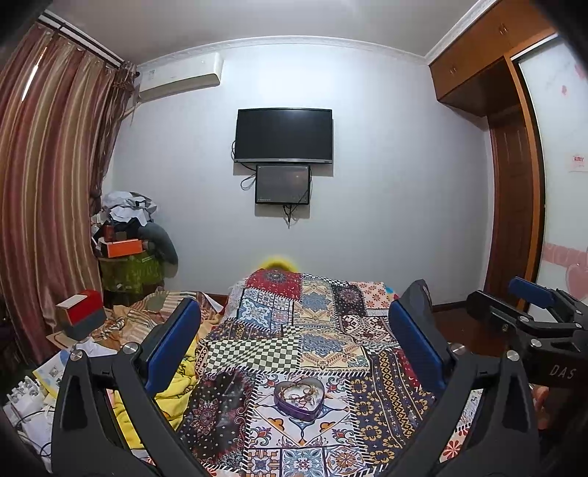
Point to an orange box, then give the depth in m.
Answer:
(123, 248), 1.216 m

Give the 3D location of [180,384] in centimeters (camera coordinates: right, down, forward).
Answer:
(-29.2, 37.6, 42.7)

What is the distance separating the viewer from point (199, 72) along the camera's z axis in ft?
4.481

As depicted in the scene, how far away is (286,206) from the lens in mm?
1650

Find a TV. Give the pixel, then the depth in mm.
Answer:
[284,135], 1515 mm

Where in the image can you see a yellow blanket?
(176,382)

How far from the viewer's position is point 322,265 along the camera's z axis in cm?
171.5

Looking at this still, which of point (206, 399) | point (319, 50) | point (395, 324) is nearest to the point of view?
point (395, 324)

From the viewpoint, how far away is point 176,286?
1.740 meters

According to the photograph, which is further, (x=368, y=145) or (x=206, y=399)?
(x=368, y=145)

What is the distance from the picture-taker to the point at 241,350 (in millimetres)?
521

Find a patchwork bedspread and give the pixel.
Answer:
[312, 330]

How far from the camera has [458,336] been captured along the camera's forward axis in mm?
1373

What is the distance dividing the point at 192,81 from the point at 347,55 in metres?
1.360

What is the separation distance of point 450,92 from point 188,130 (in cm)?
225.8

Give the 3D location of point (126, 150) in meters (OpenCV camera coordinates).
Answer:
(-1.597, -0.813, 1.576)

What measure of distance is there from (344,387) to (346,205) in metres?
1.391

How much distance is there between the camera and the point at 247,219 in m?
1.666

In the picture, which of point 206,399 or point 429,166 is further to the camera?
point 429,166

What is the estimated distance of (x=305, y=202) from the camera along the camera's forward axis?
158.1 centimetres

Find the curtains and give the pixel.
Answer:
[48,202]

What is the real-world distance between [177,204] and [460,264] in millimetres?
2565

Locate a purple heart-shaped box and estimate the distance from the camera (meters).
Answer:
(298, 399), 0.343 meters
